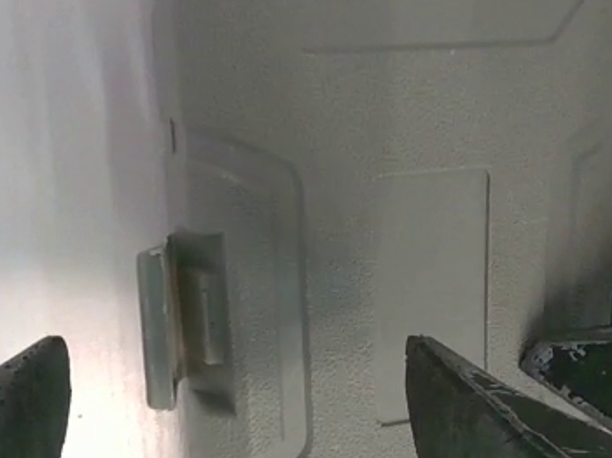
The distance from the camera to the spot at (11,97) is 176 mm.
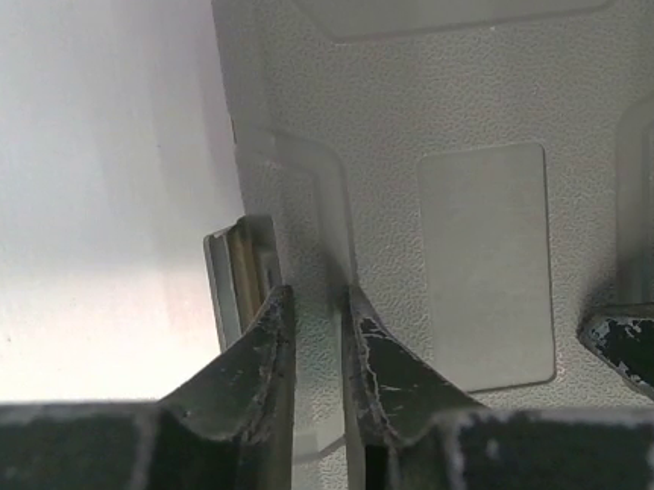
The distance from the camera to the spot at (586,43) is 132 mm.
